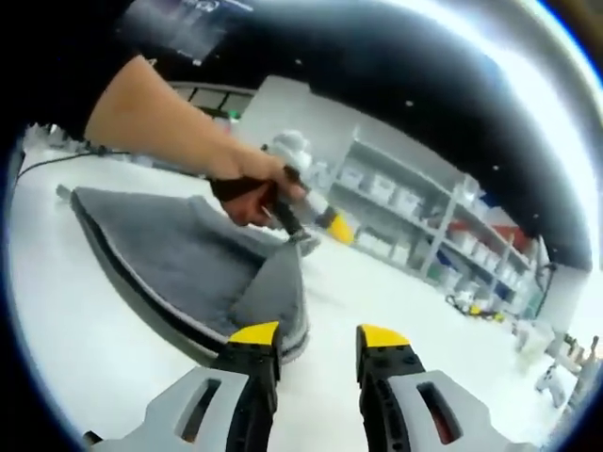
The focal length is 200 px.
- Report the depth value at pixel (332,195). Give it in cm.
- Its depth is about 274.5 cm.
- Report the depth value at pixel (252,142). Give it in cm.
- Its depth is about 257.9 cm.
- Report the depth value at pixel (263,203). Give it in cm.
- Its depth is about 27.9 cm.
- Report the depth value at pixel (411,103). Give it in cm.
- Its depth is about 198.3 cm.
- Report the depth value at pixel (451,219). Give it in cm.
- Its depth is about 264.9 cm.
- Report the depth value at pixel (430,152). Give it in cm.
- Its depth is about 264.8 cm.
